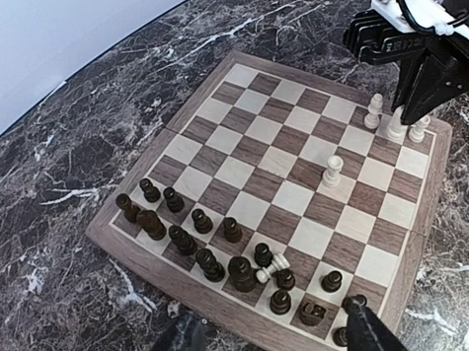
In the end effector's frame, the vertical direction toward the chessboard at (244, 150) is down.
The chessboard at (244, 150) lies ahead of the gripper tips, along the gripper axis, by 24.4 centimeters.
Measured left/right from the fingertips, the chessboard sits 2.7 centimeters left.
